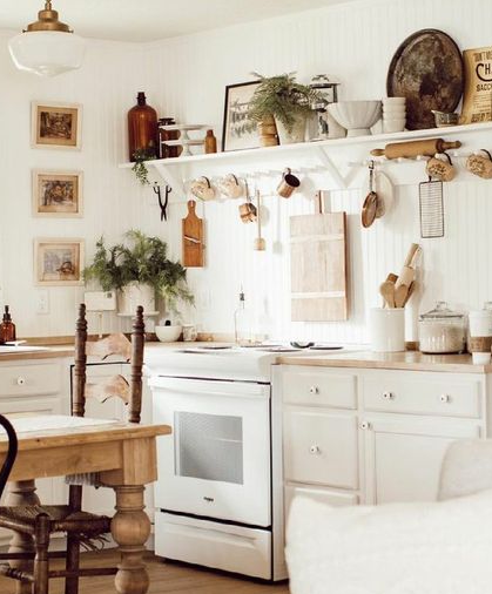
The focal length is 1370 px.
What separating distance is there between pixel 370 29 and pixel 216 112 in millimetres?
1052

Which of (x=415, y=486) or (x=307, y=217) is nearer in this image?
(x=415, y=486)

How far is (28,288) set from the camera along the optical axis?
22.2 ft

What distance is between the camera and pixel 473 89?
221 inches

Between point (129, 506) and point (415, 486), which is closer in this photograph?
point (129, 506)

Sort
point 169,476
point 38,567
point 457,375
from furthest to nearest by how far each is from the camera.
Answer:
1. point 169,476
2. point 457,375
3. point 38,567

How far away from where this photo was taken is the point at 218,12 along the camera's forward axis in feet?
20.7

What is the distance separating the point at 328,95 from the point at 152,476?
2521 mm

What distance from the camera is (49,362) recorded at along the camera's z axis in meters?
6.10

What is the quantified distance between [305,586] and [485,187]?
3.55 m

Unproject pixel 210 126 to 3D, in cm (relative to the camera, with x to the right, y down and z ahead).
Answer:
(-17, -84, 672)

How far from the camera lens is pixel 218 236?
6.74m

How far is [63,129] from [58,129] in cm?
3

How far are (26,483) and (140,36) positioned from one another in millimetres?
3064

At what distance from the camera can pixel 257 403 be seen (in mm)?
5417

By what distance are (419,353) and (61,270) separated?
84.0 inches

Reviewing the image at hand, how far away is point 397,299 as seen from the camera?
582 cm

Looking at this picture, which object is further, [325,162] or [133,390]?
[325,162]

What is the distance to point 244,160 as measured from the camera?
6.56m

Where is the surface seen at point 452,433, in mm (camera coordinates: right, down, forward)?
(738, 488, 4889)

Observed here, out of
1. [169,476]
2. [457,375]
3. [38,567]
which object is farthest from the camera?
[169,476]

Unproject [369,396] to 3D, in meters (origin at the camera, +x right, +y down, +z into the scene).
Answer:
(0.47, 0.37, 5.17)

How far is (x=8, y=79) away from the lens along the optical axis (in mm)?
6692
